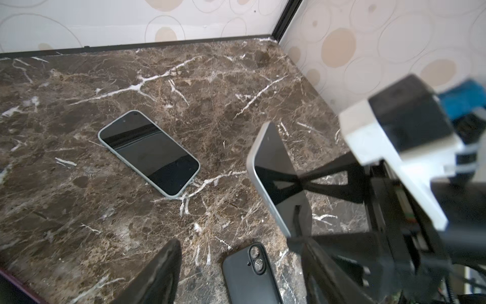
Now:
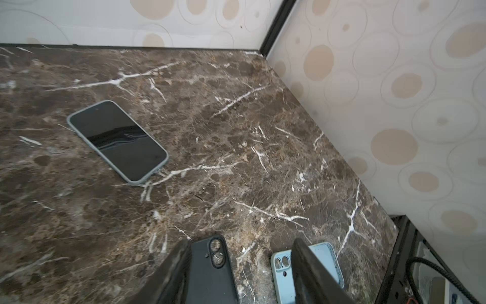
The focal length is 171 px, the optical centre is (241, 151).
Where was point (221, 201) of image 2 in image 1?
[255, 207]
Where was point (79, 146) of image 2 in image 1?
[113, 162]
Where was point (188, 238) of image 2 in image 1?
[229, 247]
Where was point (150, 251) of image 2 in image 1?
[197, 264]
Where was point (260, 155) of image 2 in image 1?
hidden
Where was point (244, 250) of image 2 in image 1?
[281, 254]
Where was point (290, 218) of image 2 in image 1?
[319, 217]
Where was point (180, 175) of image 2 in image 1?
[213, 183]
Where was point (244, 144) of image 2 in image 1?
hidden
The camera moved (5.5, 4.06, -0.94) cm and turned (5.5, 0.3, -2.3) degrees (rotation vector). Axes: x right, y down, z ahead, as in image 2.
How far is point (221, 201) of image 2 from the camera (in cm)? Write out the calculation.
Match in image 1: (255, 207)
Lens distortion: small
Without the rotation = (255, 207) rotated by (-5.5, -0.3, 2.3) degrees = (252, 226)
Parallax in x = 252 - 221 = 31 px
Pixels from centre = 252 - 241 = 11 px
Depth = (focal length * move right - pixels from centre * move ahead) / parallax = (171 * 5.5 - 11 * (-0.94)) / 31 = (940.5 - (-10.34)) / 31 = 950.84 / 31 = 30.7 cm
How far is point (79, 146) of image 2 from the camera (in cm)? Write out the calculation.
Match in image 1: (113, 162)
Lens distortion: small
Without the rotation = (113, 162) rotated by (-5.5, -0.3, 2.3) degrees = (110, 173)
Parallax in x = 110 - 79 = 31 px
Pixels from centre = 110 - 241 = -131 px
Depth = (focal length * move right - pixels from centre * move ahead) / parallax = (171 * 5.5 - (-131) * (-0.94)) / 31 = (940.5 - 123.14) / 31 = 817.36 / 31 = 26.4 cm
